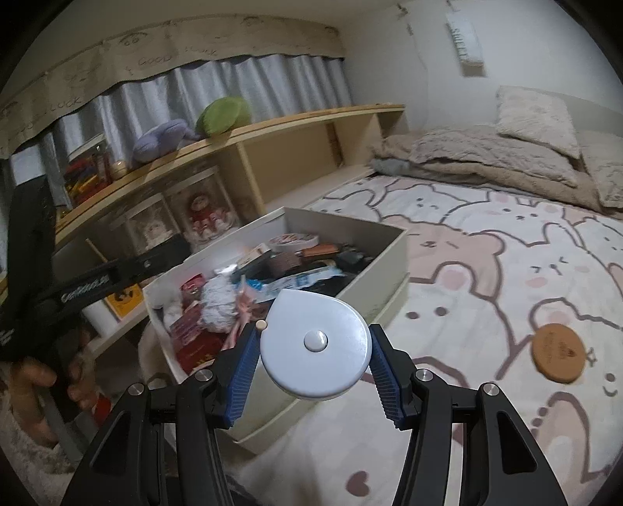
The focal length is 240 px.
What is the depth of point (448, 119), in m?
0.93
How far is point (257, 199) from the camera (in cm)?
61.0
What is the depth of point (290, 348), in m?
0.10
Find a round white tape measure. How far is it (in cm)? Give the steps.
Location: (314, 343)
Edges: (261, 333), (369, 361)
Apparent span = sqrt((369 - 261)^2 + (361 - 333)^2) = 112 px
True span: about 5.0 cm
Distance = focal length * true span / apparent span = 240 * 5.0 / 112 = 10.7 cm
